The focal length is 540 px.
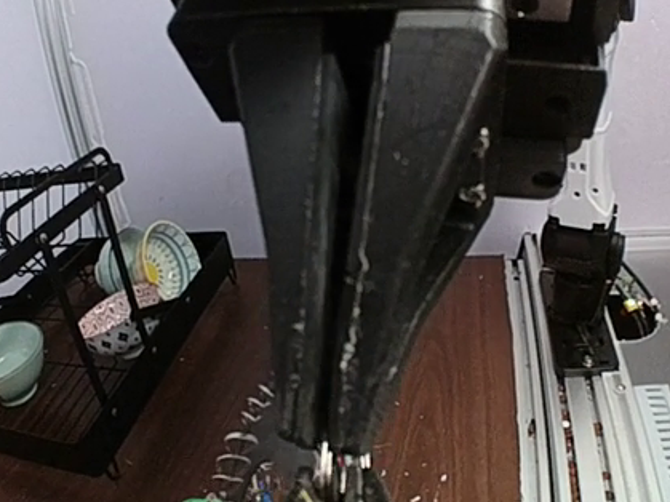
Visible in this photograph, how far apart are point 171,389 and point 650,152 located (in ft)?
2.313

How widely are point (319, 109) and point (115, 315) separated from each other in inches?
24.19

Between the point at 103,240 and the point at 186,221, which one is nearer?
the point at 103,240

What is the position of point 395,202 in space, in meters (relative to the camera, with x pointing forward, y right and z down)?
(0.086, 0.010, -0.008)

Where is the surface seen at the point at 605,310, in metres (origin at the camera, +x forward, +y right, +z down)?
(0.558, 0.306, 0.072)

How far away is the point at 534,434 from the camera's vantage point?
45.9 cm

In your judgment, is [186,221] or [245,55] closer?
[245,55]

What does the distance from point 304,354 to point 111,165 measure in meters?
0.471

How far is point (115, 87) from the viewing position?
0.815m

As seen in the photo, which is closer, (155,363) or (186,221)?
(155,363)

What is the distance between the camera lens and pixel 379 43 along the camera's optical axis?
97 mm

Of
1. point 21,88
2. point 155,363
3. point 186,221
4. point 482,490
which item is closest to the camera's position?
point 482,490

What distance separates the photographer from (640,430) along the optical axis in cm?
42.8

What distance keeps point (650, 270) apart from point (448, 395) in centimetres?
35.2

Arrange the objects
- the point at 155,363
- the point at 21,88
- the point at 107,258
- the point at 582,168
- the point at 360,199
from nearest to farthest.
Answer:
1. the point at 360,199
2. the point at 582,168
3. the point at 155,363
4. the point at 107,258
5. the point at 21,88

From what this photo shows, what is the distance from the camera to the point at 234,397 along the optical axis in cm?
56.0

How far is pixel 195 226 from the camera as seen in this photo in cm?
91.1

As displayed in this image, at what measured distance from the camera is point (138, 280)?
66.0 centimetres

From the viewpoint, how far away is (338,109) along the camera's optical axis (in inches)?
3.75

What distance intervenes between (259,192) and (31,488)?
53.0 centimetres

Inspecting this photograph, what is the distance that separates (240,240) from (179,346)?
290 millimetres

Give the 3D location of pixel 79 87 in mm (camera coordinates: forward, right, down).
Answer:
(820, -439, -275)

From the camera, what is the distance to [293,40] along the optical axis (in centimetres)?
9.4
